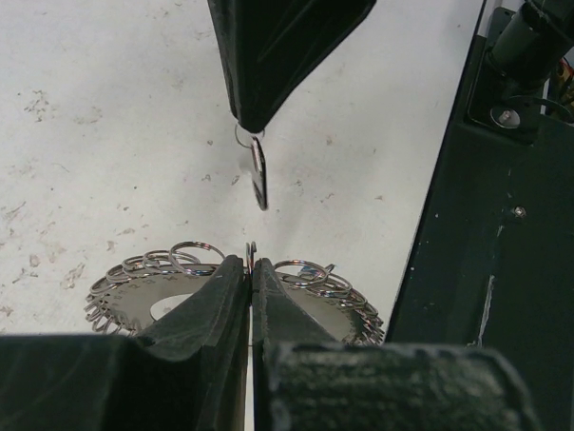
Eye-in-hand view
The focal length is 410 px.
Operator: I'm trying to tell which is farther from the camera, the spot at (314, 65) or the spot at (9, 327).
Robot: the spot at (9, 327)
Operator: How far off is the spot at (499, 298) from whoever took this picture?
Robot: 33.3 centimetres
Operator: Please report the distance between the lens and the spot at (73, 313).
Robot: 28.0 centimetres
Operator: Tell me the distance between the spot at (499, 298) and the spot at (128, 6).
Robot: 45.7 centimetres
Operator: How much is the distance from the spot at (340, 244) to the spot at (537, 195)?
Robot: 19.7 centimetres
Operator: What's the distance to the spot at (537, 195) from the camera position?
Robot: 38.7 centimetres
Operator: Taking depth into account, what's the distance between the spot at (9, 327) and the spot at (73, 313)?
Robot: 4.4 centimetres
